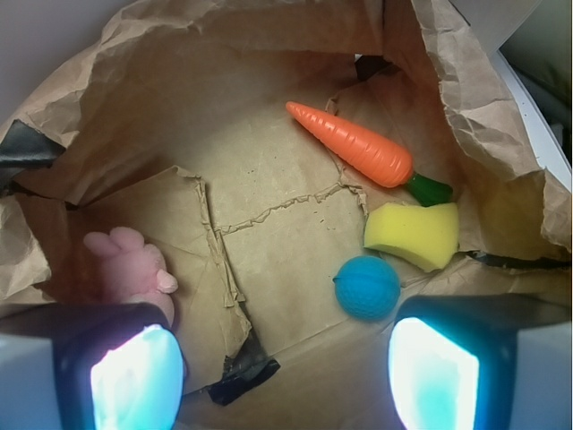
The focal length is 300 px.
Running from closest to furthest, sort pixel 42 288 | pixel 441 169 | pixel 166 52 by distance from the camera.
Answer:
1. pixel 42 288
2. pixel 166 52
3. pixel 441 169

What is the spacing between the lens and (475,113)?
117mm

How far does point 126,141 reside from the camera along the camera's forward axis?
20.0cm

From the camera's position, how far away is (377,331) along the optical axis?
0.192 metres

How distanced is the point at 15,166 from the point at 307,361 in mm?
194

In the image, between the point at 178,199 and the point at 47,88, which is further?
the point at 178,199

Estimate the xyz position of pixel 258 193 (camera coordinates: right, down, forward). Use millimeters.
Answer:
(-10, -19, 216)

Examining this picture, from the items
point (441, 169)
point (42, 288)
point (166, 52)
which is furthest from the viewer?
point (441, 169)

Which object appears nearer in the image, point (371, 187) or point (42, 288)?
point (42, 288)

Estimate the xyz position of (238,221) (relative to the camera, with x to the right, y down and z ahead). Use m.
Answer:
(-0.024, 0.002, 0.213)

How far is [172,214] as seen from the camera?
0.692 ft

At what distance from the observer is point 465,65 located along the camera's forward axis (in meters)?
0.113

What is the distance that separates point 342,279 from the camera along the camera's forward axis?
0.594 ft

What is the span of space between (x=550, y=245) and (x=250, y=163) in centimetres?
17.8

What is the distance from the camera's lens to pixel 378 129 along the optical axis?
21.4cm

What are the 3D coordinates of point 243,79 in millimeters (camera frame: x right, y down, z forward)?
(-20, -99, 206)

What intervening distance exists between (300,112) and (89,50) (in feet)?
0.410

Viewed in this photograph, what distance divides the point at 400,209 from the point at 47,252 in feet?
0.698

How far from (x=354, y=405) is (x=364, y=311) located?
0.225 feet

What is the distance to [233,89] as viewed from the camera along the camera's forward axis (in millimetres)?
209

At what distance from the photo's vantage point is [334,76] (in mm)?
218

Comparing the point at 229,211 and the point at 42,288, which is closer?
the point at 42,288

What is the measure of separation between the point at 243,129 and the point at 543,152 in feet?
0.777
